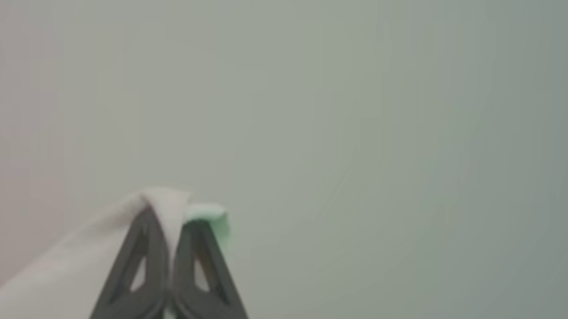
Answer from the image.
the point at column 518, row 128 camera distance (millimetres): 195
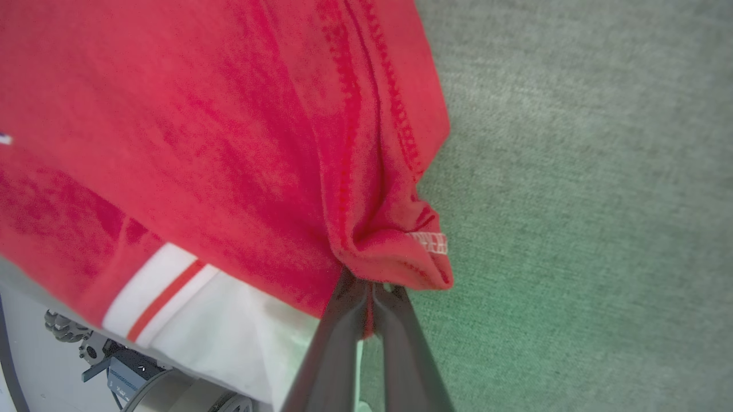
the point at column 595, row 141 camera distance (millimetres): 75
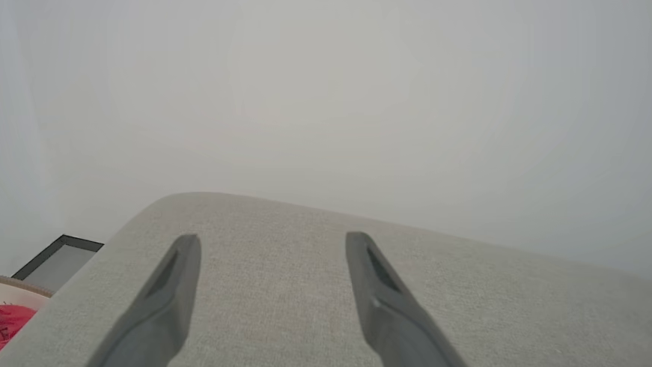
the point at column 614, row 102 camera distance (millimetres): 562
